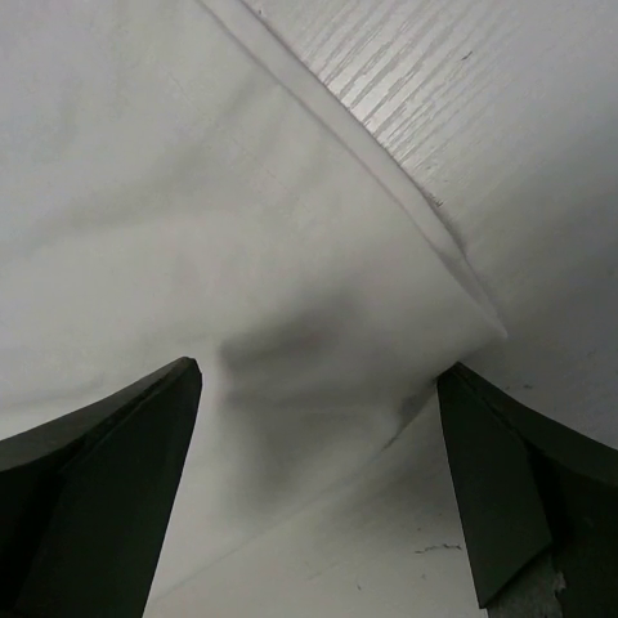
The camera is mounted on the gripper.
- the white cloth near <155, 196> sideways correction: Left 5.1 cm.
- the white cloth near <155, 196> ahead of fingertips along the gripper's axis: 4.5 cm.
